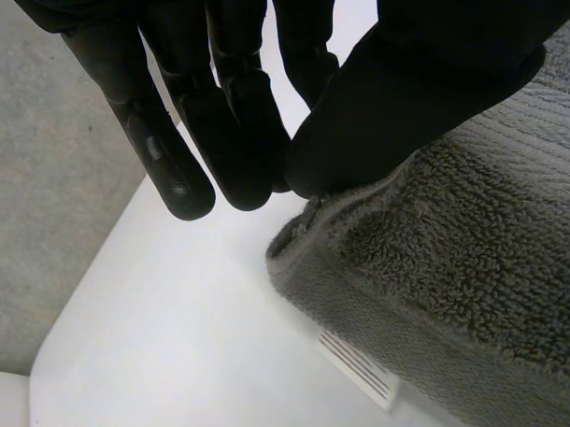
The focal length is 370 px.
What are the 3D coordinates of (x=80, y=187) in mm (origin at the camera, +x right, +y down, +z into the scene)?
(-295, -38, 531)

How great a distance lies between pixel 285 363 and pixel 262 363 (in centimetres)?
2.0

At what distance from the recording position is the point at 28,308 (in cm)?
52.5

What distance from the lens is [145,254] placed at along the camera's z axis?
1.445 feet

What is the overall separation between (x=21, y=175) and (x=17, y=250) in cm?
10.5

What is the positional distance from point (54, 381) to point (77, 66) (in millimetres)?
409

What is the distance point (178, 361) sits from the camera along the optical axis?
303 millimetres

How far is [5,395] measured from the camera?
1.526 feet

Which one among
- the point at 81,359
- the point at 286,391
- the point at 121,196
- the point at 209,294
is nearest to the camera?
the point at 286,391

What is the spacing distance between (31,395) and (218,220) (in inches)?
14.55

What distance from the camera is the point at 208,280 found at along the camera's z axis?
327 millimetres

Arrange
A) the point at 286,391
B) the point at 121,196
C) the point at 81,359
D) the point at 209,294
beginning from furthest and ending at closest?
the point at 121,196 > the point at 81,359 > the point at 209,294 > the point at 286,391

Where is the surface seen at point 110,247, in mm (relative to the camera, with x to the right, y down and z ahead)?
(-254, 49, 534)

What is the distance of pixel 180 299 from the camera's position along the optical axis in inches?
13.43

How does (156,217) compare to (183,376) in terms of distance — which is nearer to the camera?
(183,376)

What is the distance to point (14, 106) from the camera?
1.539 feet

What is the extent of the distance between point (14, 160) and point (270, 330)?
1.442 feet

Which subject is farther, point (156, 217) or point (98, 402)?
point (156, 217)

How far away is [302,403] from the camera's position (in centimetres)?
21.2

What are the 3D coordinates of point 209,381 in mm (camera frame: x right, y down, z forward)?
(-55, 124, 269)

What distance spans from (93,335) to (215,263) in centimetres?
21.4

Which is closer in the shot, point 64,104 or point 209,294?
point 209,294

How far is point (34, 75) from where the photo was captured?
473 millimetres
